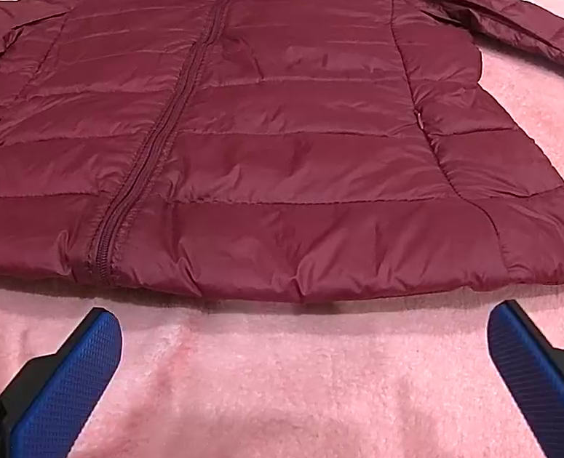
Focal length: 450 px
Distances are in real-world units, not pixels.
point (295, 368) / point (485, 228) distance:
4.5 in.
point (459, 149) / point (283, 144) distance:
4.5 in.
point (485, 205) / point (172, 59) distance:
11.2 in.
more remote of point (459, 149) and point (485, 205):
Point (459, 149).
point (485, 228) range from camera:
8.1 in.
